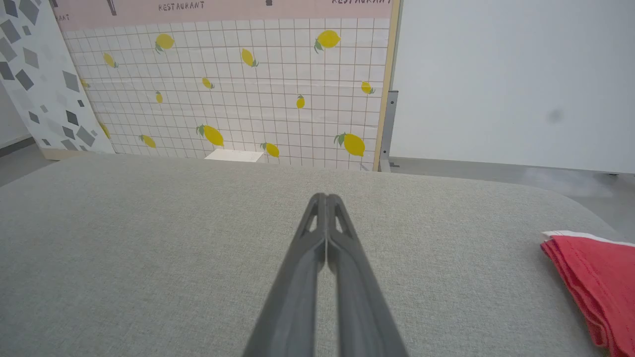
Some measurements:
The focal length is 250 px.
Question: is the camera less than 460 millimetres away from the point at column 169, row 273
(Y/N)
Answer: Y.

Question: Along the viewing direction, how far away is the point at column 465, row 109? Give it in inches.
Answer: Roughly 38.7 inches.

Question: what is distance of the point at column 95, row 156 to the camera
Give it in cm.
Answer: Roughly 53.3 centimetres.

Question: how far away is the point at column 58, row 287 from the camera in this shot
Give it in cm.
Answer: Roughly 23.7 centimetres.

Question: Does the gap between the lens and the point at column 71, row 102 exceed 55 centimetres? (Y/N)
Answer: Y.

